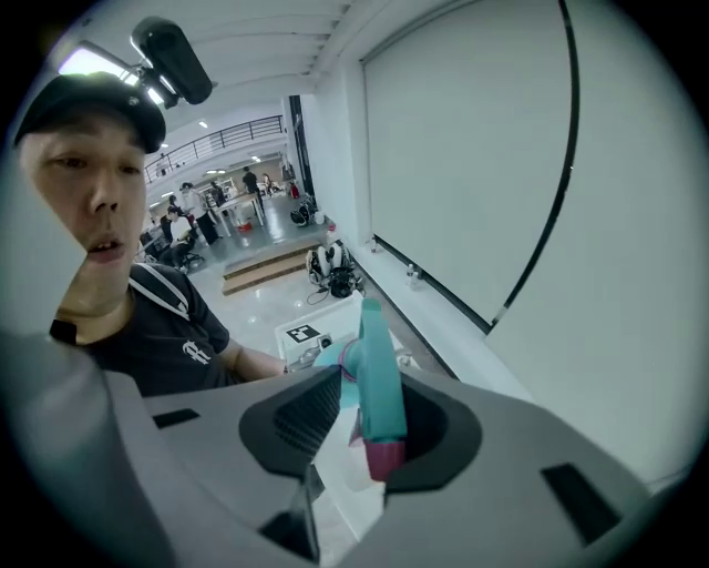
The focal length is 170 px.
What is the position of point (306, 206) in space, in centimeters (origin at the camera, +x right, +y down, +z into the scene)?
(-121.9, -182.9, 351.6)

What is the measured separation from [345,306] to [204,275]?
3580 millimetres

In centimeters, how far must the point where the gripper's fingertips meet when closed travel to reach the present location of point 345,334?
74.2

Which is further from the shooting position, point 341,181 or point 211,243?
point 211,243

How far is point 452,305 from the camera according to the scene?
1408mm

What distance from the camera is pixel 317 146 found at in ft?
8.109

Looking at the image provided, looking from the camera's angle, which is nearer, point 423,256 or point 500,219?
point 500,219

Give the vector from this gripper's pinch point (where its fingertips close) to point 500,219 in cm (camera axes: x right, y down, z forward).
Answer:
(78.9, -43.1, 62.6)

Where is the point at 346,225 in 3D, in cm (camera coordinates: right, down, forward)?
(-21.2, -96.4, 254.1)

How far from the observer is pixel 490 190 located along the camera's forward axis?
0.717 m

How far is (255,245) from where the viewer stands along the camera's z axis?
307.2 cm

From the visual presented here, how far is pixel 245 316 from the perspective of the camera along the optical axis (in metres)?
2.045

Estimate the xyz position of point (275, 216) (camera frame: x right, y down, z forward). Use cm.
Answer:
(-233.1, -193.6, 414.3)

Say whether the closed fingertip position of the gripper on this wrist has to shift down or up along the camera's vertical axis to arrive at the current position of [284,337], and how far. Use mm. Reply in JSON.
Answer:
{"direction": "down", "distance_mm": 200}

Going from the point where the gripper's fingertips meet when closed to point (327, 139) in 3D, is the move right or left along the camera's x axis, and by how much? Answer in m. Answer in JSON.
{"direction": "left", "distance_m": 0.470}

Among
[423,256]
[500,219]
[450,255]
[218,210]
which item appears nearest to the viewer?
[500,219]

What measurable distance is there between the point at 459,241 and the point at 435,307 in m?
0.632

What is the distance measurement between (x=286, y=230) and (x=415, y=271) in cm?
309.7

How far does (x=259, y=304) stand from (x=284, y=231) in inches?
76.71

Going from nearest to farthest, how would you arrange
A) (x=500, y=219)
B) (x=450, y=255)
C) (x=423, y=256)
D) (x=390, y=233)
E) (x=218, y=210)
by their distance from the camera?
(x=500, y=219) < (x=450, y=255) < (x=423, y=256) < (x=390, y=233) < (x=218, y=210)

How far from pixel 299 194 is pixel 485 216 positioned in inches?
281.23

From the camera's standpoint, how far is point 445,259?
1.243 metres

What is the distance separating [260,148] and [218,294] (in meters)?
5.986

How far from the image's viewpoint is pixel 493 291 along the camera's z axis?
92.5 centimetres

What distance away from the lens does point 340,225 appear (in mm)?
2782

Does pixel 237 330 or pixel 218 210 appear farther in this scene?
pixel 218 210

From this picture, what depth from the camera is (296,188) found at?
19.880 feet
